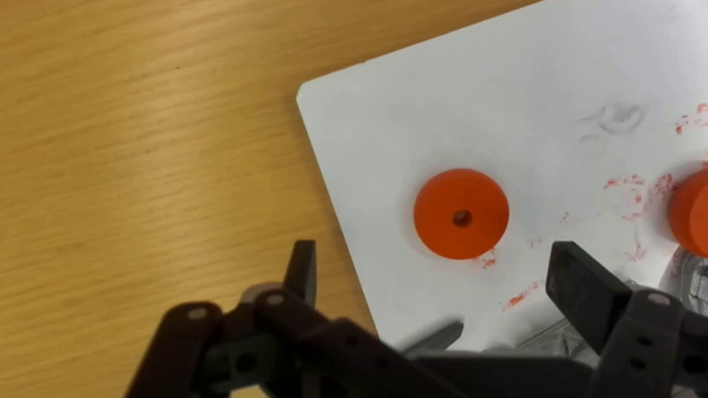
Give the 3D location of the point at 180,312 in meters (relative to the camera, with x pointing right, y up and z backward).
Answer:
(-0.043, -0.028, -0.107)

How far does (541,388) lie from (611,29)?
0.470 ft

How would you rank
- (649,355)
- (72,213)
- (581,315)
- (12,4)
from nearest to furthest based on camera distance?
(649,355)
(581,315)
(12,4)
(72,213)

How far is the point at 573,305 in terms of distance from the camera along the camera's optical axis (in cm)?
14.3

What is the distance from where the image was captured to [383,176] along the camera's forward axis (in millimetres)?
184

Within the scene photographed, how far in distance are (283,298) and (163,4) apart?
126 mm

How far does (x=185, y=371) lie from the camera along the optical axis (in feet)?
0.288

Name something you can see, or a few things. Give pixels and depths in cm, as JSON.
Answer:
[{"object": "orange disc", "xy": [462, 214], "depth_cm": 18.5}]

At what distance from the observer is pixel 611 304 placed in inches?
4.91

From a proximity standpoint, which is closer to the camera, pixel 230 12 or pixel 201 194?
pixel 230 12

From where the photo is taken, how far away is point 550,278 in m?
0.160

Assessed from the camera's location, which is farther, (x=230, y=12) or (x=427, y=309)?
(x=427, y=309)

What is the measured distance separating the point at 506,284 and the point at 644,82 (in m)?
0.099

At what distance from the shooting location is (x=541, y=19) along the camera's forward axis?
6.52 inches

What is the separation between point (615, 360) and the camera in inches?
3.38

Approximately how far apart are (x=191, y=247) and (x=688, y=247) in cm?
21.0

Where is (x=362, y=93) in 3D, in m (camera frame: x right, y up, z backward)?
(0.003, 0.042, -0.174)

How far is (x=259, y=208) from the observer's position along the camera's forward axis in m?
0.190
